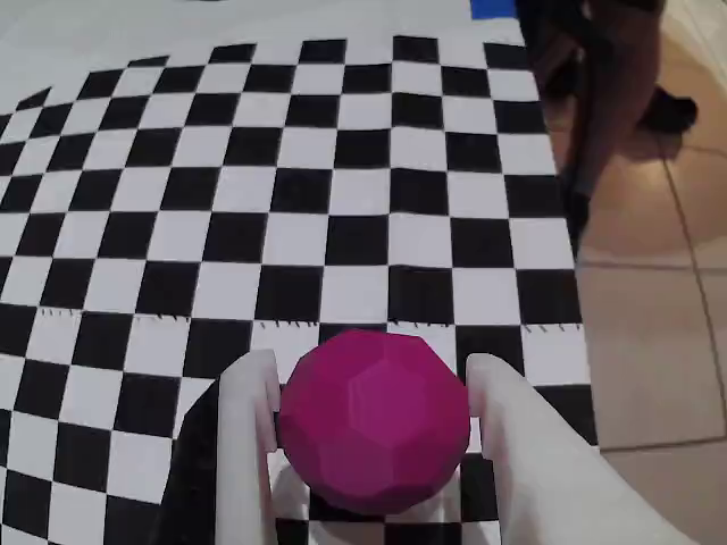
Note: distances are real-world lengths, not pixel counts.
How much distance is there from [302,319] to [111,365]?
63 millimetres

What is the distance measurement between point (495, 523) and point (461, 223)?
0.099 m

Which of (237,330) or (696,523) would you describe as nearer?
(237,330)

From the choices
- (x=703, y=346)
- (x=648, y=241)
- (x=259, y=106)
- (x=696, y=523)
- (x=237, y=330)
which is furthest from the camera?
(x=648, y=241)

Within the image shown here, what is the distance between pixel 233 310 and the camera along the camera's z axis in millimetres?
183

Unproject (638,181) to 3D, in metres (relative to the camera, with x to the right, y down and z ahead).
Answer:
(0.507, -0.191, 1.279)

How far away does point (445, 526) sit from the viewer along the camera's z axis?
152 mm

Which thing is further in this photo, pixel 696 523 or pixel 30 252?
pixel 696 523

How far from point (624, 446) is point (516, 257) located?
0.878 m

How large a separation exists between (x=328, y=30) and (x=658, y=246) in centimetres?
107.8

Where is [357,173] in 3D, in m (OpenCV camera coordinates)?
(-0.018, -0.033, 0.215)

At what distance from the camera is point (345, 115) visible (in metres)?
0.230

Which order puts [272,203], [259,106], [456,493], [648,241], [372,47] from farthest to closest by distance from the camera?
[648,241], [372,47], [259,106], [272,203], [456,493]

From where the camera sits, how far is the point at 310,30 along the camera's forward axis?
261 millimetres

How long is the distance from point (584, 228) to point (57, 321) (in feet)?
3.683

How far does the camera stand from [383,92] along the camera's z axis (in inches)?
9.40

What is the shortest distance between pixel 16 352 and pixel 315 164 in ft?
0.421

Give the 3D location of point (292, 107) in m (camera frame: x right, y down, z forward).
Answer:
(-0.045, -0.062, 0.232)

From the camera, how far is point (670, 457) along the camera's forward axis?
3.098 ft

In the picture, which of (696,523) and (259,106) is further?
(696,523)

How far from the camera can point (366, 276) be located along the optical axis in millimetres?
193

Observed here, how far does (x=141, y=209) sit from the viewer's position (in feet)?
0.660

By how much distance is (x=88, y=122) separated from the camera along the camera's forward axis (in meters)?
0.223
